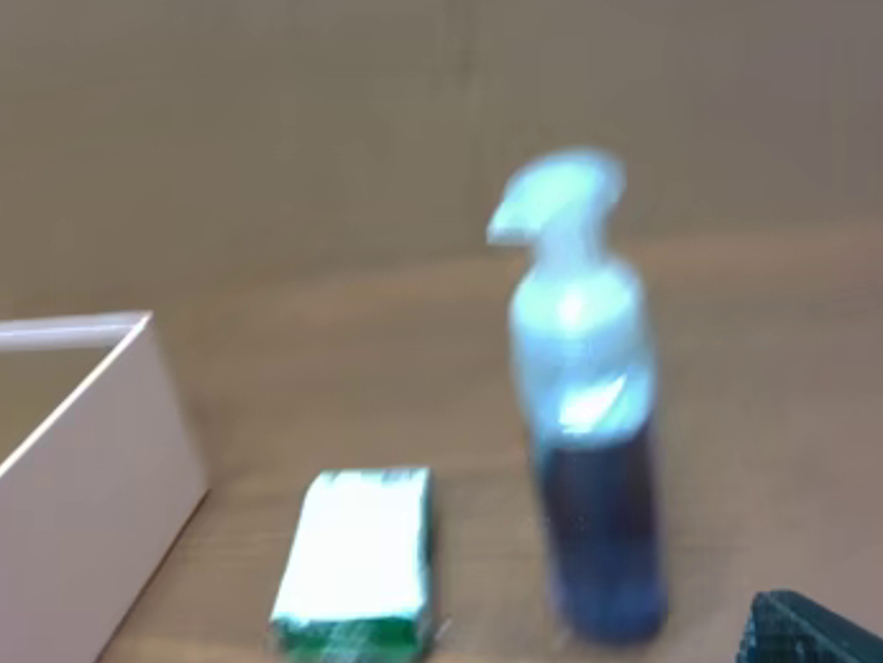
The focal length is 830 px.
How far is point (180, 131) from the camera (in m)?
0.65
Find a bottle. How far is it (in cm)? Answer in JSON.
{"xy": [582, 349], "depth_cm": 24.8}
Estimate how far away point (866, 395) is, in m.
0.39
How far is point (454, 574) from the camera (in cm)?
35.1
